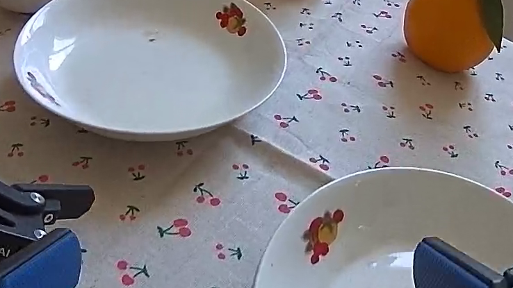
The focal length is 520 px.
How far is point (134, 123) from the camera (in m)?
0.329
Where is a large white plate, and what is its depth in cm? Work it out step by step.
Position in the image: (152, 59)
Edges: (13, 58), (286, 58)
Span in the image = 286 − 13 = 273 px
Real span ≈ 18.2 cm
Distance from the camera = focal length × real span / span in the image = 520 × 18.2 / 273 = 34.7 cm
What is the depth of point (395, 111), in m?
0.374
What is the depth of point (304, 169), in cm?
32.0
